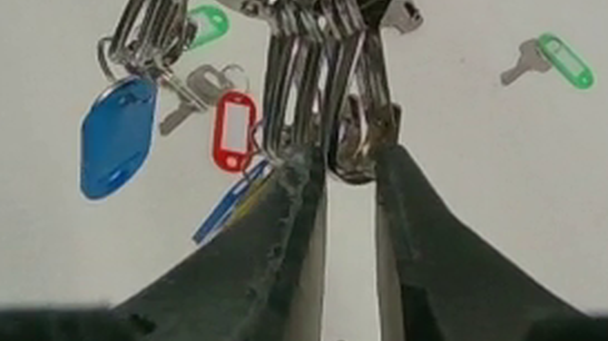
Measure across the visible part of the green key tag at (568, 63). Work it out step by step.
Physical size ≈ 4.9 cm
Edges: (540, 36), (591, 86)
Size in the image = √((591 − 540)² + (86 − 36)²) = 71 px
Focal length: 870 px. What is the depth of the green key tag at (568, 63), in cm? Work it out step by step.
Depth = focal length × physical size ÷ size in the image = 870 × 4.9 ÷ 71 = 60.0 cm
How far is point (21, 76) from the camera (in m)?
0.448
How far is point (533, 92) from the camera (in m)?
0.581
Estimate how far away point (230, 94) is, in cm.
48.7
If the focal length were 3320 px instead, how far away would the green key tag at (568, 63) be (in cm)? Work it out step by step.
Depth = focal length × physical size ÷ size in the image = 3320 × 4.9 ÷ 71 = 229.1 cm
